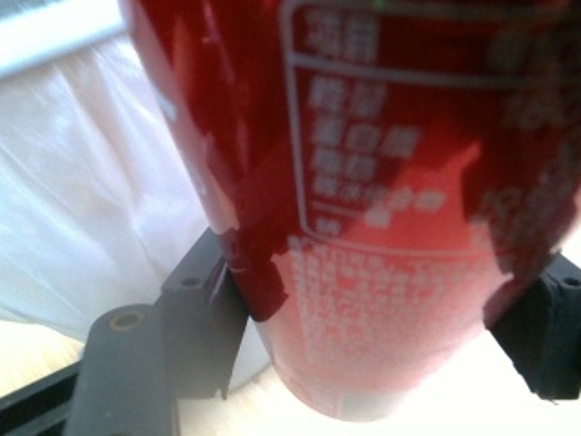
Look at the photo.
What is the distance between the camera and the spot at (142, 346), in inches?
2.4
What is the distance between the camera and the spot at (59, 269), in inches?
6.2
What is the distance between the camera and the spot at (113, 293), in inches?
6.5
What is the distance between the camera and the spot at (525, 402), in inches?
9.4
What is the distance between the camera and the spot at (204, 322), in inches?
2.8
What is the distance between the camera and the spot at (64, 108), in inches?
5.4
